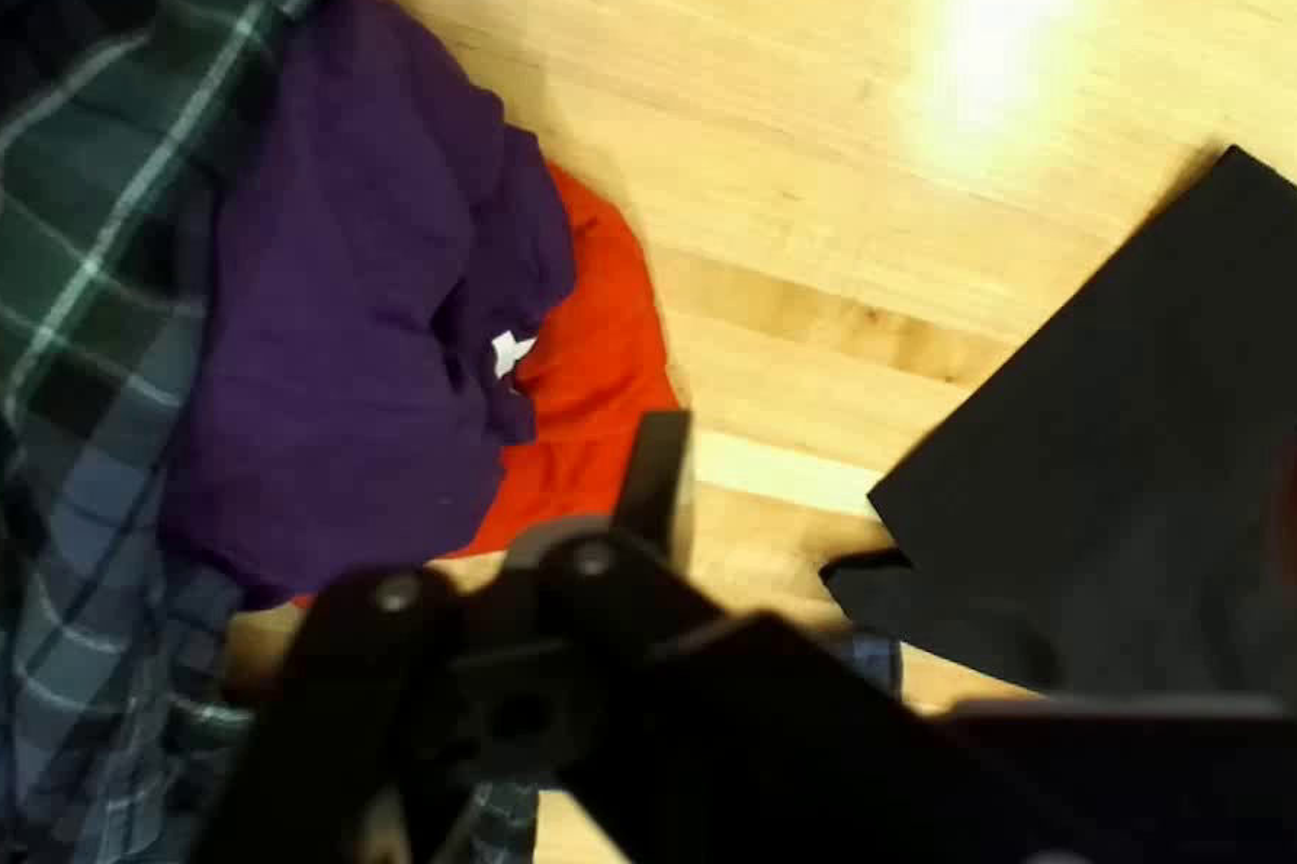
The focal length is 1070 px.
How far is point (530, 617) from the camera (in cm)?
11.0
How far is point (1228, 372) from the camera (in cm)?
47.3
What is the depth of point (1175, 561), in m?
0.50
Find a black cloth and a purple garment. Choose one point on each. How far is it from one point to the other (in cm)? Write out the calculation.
Black cloth: at (1081, 575), depth ≈ 49.1 cm
Purple garment: at (391, 230), depth ≈ 30.9 cm
Difference across the image ≈ 28.5 cm
Depth difference = 49.1 - 30.9 = 18.2 cm
Straight-line distance = √(difference across the image² + depth difference²) = √(28.5² + 18.2²) = 33.8 cm
